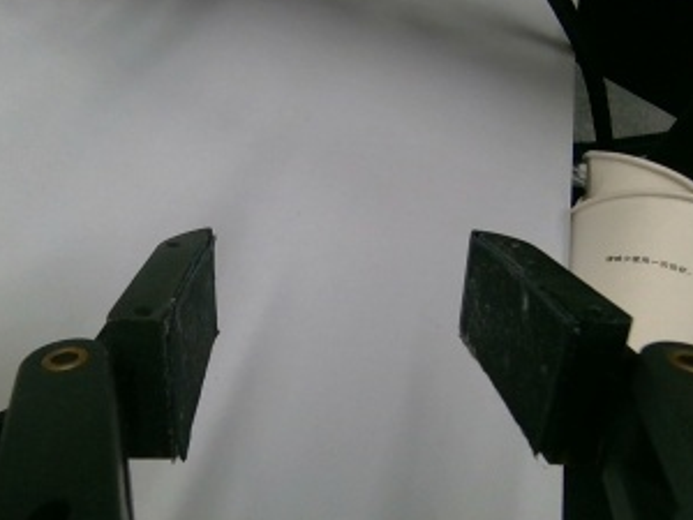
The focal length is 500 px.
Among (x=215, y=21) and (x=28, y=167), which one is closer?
(x=28, y=167)

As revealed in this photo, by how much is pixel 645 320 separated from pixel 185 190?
0.201m

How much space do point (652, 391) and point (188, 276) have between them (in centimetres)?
6.9

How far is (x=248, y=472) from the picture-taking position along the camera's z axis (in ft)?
0.520

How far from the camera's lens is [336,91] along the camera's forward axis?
0.252 m

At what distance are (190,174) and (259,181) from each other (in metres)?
0.029

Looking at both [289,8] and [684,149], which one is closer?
[289,8]

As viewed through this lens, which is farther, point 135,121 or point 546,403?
point 135,121

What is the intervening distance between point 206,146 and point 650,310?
7.98 inches

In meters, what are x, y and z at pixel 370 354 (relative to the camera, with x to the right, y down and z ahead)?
(0.009, 0.036, 0.194)

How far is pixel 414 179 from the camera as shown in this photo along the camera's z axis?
0.800 feet

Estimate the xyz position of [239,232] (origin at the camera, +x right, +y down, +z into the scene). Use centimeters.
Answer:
(-4.3, -1.1, 19.7)

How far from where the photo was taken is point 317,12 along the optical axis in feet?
0.903

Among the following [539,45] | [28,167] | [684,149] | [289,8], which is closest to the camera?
[28,167]

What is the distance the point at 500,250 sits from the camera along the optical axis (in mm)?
99

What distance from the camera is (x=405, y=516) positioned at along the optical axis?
17.1 centimetres

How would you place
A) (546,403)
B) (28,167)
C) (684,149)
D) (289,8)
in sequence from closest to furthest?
(546,403) → (28,167) → (289,8) → (684,149)

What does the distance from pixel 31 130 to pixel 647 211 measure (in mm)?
270

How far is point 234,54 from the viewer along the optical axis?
239mm

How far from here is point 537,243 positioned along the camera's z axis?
0.253 metres

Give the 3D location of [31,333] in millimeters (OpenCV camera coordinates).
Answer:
(-103, 24, 152)

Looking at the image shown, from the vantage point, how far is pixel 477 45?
311 millimetres

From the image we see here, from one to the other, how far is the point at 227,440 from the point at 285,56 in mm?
185
